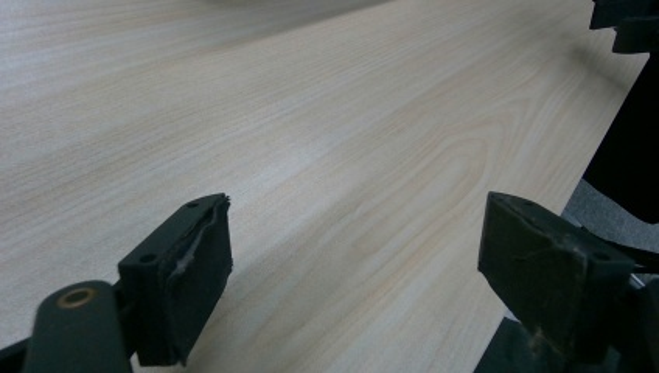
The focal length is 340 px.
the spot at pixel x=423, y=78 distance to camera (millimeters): 221
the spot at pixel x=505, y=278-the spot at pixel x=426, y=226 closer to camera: spot at pixel x=505, y=278
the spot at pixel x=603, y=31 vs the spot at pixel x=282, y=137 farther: spot at pixel x=603, y=31
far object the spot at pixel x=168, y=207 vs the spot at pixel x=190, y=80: spot at pixel x=190, y=80
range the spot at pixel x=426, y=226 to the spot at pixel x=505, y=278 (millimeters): 79
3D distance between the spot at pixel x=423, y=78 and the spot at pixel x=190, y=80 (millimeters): 143
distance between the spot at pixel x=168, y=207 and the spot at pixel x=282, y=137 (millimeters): 59
